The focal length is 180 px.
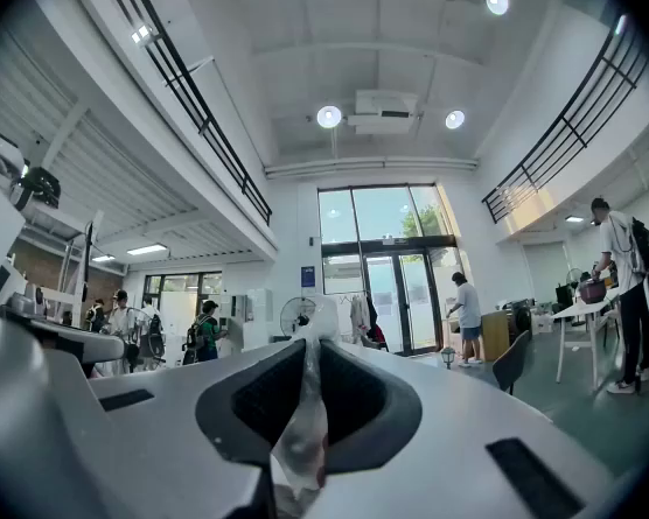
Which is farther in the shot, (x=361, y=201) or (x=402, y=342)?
(x=361, y=201)

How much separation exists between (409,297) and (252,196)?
4.121 metres

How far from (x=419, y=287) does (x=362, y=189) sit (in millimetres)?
3008

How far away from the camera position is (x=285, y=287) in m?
3.789

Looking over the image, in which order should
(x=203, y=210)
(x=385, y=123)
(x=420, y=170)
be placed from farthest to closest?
(x=420, y=170), (x=385, y=123), (x=203, y=210)

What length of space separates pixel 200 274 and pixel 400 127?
650.4 cm

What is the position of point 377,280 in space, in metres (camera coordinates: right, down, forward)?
(1.234, 0.489, 4.003)

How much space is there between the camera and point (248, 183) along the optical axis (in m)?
3.248

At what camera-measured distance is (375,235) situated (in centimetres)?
429.4

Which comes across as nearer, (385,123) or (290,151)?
(385,123)

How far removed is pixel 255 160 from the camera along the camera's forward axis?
11.931 feet

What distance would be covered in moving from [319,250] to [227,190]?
2.431 metres

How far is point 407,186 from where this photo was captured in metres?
4.686

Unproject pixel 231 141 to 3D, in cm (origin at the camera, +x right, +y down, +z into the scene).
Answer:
(-167.9, -216.5, 260.9)

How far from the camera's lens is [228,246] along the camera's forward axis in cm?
358.4

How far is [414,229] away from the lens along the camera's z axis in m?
4.310

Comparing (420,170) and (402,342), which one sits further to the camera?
(420,170)

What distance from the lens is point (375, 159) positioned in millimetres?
4131

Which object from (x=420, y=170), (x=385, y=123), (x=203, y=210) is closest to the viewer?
(x=203, y=210)

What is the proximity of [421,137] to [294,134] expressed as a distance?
3744 millimetres

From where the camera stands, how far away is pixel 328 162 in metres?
4.144

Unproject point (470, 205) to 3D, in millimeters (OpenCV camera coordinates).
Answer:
(4086, -1465, 4018)

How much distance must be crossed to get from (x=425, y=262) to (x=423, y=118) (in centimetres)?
395.1
